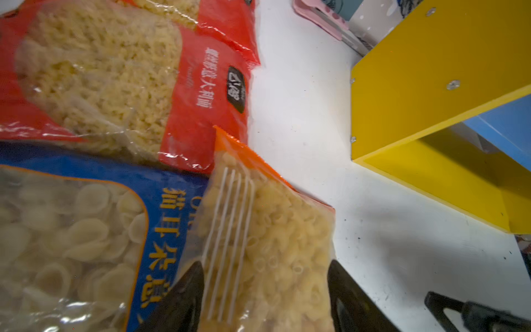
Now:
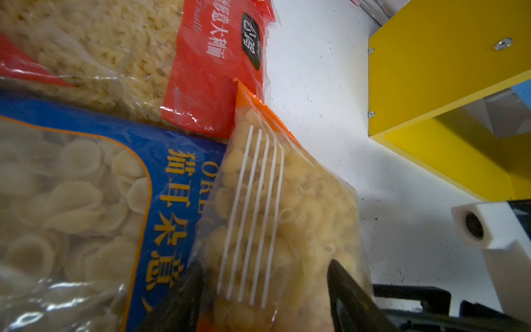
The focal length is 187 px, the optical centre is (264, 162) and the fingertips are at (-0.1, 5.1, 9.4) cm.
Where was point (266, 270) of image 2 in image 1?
[233, 292]
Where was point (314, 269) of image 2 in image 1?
[280, 289]
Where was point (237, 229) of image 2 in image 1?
[210, 257]
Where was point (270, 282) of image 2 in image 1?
[236, 301]
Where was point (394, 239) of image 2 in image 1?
[377, 257]
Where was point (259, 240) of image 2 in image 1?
[228, 267]
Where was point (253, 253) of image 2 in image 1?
[223, 279]
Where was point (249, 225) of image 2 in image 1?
[220, 254]
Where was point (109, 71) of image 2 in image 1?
[117, 127]
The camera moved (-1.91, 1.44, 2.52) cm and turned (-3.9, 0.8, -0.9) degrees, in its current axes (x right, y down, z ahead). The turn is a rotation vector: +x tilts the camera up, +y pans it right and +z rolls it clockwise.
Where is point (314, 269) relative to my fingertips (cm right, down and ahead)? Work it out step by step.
Match in image 1: (280, 289)
Lens distortion: small
Corrected for the turn = (280, 289) rotated by (3.9, -0.8, 0.9) degrees = (275, 271)
Disparity in x = 275 − 314 = -39 px
Pixels from centre = 275 − 264 = 11 px
Depth = (focal length × move right − pixels from centre × move ahead) ÷ disparity = (187 × (-1.91) − 11 × 2.52) ÷ (-39) = (-357.17 − 27.72) ÷ (-39) = -384.89 ÷ (-39) = 9.9 cm
Right of the camera ≈ 2.7 cm
Down from the camera ≈ 5.3 cm
From the fingertips = (right, down, depth) − fingertips = (2.7, 5.3, 9.9) − (-0.1, 5.1, 9.4) = (2.8, 0.2, 0.5) cm
If I closed now, would that point be between the fingertips? maybe
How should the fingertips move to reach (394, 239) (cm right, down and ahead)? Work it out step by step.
Match in image 1: (377, 257)
Lens distortion: small
Corrected for the turn = (377, 257) rotated by (3.9, -0.8, 0.9) degrees = (369, 242)
Disparity in x = 369 − 394 = -25 px
Pixels from centre = 369 − 264 = 105 px
Depth = (focal length × move right − pixels from centre × move ahead) ÷ disparity = (187 × (-1.91) − 105 × 2.52) ÷ (-25) = (-357.17 − 264.6) ÷ (-25) = -621.77 ÷ (-25) = 24.9 cm
Right of the camera ≈ 17.4 cm
Down from the camera ≈ 9.7 cm
From the fingertips = (right, down, depth) − fingertips = (17.4, 9.7, 24.9) − (-0.1, 5.1, 9.4) = (17.5, 4.6, 15.5) cm
If I closed now, would that point be between the fingertips? no
